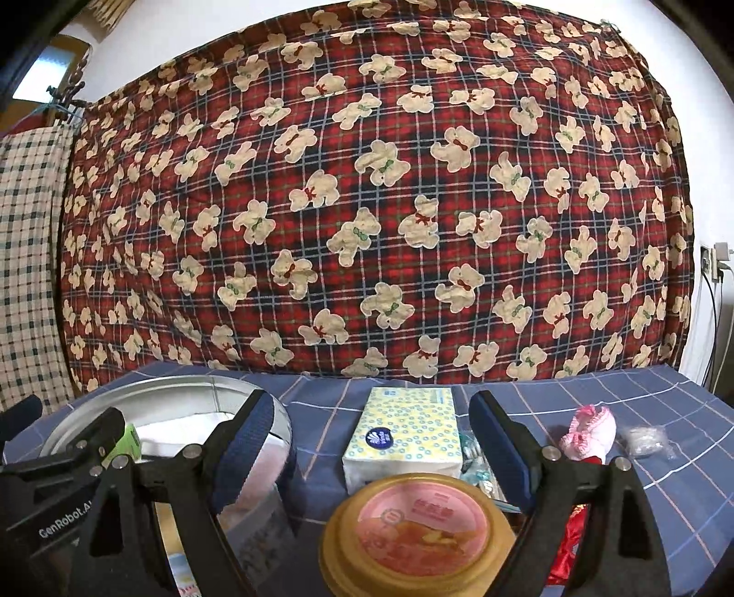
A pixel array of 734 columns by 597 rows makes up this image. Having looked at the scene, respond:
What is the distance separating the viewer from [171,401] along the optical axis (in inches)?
11.17

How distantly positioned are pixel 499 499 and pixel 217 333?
48.2 centimetres

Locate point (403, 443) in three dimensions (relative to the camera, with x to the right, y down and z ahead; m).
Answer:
(0.026, 0.101, 0.208)

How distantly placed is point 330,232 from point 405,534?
365 mm

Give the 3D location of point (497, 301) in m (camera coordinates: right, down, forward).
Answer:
(0.197, -0.024, 0.404)

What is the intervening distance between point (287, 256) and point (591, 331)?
0.537 metres

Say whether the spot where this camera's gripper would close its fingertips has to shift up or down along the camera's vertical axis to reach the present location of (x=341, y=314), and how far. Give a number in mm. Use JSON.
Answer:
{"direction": "up", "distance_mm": 39}

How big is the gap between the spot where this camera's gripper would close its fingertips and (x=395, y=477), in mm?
84

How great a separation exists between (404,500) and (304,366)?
0.333 meters

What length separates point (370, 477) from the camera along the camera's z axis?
0.199 metres

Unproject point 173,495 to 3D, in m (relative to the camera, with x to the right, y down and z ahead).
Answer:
(-0.052, 0.047, 0.049)

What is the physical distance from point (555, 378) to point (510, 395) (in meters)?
0.121

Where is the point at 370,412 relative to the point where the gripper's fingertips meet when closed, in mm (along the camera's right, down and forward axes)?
(-1, 55, 131)

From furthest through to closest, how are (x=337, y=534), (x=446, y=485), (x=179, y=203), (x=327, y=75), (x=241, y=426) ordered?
1. (x=179, y=203)
2. (x=327, y=75)
3. (x=446, y=485)
4. (x=337, y=534)
5. (x=241, y=426)

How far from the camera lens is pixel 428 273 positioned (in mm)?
397

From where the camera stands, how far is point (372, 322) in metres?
0.420

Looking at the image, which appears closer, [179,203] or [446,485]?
[446,485]

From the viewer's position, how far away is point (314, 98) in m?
0.364

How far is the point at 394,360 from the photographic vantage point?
0.440 m

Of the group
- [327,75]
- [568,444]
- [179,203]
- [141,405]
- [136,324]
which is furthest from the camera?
[136,324]

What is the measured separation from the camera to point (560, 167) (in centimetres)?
33.9

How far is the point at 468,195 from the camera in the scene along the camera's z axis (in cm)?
36.5

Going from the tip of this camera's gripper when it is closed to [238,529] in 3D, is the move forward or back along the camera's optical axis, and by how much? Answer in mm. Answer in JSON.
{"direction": "back", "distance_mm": 26}

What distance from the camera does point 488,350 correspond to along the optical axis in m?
0.427

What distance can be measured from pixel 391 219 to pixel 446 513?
35.1 centimetres

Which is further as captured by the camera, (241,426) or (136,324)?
(136,324)

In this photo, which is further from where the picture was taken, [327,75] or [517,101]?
[327,75]
